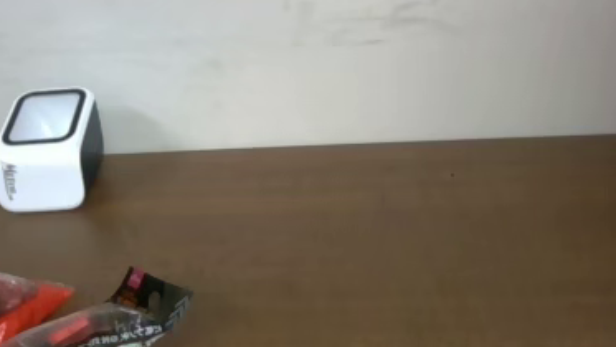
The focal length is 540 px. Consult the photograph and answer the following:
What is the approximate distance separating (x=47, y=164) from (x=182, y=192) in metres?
0.13

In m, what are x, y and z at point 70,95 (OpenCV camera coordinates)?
(-0.251, -0.083, 0.546)

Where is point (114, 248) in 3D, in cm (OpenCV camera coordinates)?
(-16.6, 6.4, 44.3)

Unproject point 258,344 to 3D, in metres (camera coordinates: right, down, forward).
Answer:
(-0.032, 0.110, 0.339)

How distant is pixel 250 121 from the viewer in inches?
24.38

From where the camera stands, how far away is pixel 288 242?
449 mm

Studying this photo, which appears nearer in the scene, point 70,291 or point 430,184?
point 70,291

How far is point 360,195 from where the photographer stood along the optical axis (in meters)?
0.52

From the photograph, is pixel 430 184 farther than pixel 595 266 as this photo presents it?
Yes

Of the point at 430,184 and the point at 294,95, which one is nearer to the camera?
the point at 430,184

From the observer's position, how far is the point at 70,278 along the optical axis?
0.41m

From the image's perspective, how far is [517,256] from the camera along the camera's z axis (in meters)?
0.42

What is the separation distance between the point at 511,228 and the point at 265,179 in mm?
235

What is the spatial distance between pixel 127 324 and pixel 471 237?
0.28 metres

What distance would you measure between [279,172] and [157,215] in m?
0.14

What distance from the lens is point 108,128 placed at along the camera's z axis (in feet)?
2.03

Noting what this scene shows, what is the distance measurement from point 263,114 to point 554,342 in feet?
1.25

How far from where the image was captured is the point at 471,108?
619 mm

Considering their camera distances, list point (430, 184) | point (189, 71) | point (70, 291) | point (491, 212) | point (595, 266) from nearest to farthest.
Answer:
point (70, 291), point (595, 266), point (491, 212), point (430, 184), point (189, 71)

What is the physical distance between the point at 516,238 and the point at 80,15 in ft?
1.57

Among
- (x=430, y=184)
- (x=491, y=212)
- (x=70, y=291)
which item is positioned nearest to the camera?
(x=70, y=291)

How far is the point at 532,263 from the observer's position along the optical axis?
1.362 feet

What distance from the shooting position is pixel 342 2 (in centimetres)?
56.4
